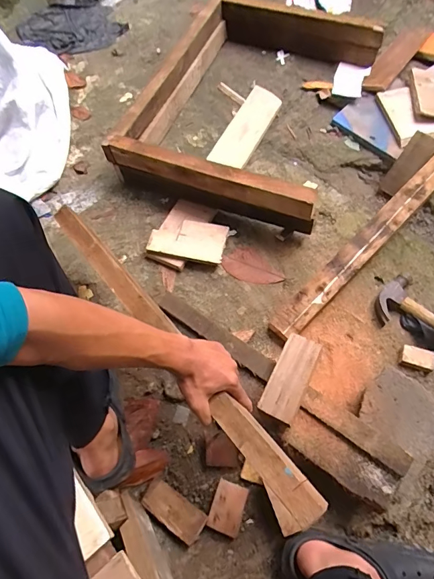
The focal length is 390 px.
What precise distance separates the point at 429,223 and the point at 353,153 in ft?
0.911

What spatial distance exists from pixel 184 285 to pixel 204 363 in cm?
36.5

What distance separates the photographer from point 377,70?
1.134m

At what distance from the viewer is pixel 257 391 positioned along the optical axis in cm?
70.1

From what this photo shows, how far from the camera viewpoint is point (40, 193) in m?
1.016

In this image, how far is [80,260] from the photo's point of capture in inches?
36.36

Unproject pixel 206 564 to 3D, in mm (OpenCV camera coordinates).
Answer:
(-17, 475, 665)

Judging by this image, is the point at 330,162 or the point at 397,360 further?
the point at 330,162

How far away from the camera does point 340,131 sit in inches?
42.33

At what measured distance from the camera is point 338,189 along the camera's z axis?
3.308 feet

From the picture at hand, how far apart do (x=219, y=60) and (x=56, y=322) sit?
118.5 cm

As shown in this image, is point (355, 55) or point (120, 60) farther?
point (120, 60)

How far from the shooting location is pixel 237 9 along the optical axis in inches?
47.62

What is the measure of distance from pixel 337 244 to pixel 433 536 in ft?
1.974

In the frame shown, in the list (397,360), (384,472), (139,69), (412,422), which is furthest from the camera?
(139,69)

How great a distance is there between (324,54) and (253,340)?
3.110 ft

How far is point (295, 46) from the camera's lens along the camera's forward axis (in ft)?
4.013

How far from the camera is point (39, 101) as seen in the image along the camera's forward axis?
41.78 inches

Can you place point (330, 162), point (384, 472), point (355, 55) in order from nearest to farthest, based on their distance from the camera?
point (384, 472), point (330, 162), point (355, 55)

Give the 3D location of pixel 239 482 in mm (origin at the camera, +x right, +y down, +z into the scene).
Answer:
(43, 365, 729)

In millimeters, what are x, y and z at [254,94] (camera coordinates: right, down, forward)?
(111, -577, 1152)

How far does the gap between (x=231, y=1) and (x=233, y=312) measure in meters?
0.982
